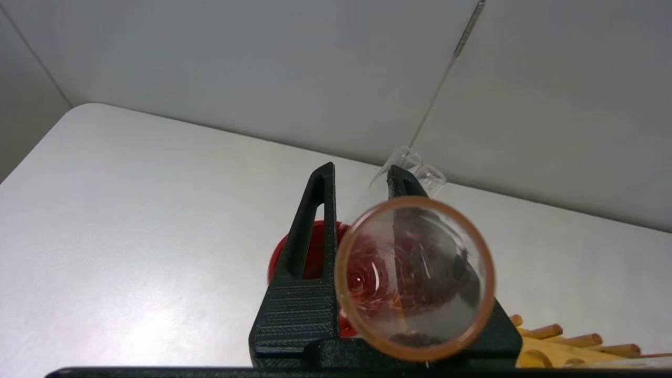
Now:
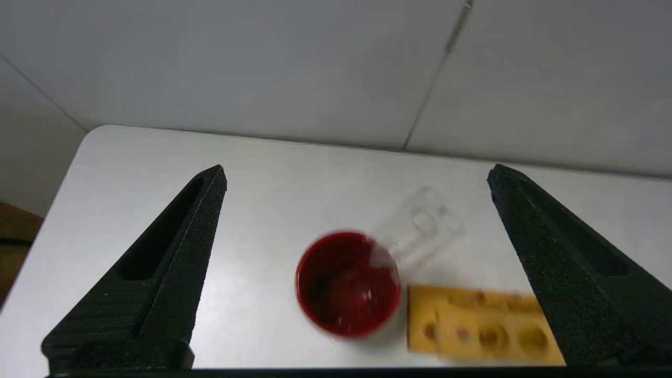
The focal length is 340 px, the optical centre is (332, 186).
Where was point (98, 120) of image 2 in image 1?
[86, 96]
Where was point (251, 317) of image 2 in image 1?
[210, 320]
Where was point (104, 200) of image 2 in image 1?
[72, 175]
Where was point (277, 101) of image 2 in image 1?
[277, 95]
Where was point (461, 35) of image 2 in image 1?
[470, 38]
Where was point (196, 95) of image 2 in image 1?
[194, 78]
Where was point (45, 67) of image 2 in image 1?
[44, 27]
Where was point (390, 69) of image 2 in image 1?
[396, 69]
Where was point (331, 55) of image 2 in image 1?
[339, 47]
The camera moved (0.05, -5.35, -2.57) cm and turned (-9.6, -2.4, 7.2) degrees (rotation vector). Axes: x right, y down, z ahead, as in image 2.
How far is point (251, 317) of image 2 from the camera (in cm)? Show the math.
Match in image 1: (210, 320)
Lens distortion: small
Corrected for the turn = (210, 320) rotated by (9.6, 2.4, -7.2) degrees = (245, 269)
Disparity in y = 269 − 317 = -48 px
Pixels from centre = 269 − 186 = 83 px
Depth = (focal length × move down − pixels from centre × move ahead) ÷ disparity = (340 × (-5.35) − 83 × (-2.57)) ÷ (-48) = (-1819 − (-213.31)) ÷ (-48) = -1605.69 ÷ (-48) = 33.5 cm
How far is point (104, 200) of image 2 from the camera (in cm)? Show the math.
Match in image 1: (72, 175)
Lens distortion: small
Corrected for the turn = (72, 175) rotated by (9.6, 2.4, -7.2) degrees = (88, 150)
Disparity in y = 150 − 200 = -50 px
Pixels from centre = 150 − 186 = -36 px
Depth = (focal length × move down − pixels from centre × move ahead) ÷ disparity = (340 × (-5.35) − (-36) × (-2.57)) ÷ (-50) = (-1819 − 92.52) ÷ (-50) = -1911.52 ÷ (-50) = 38.2 cm
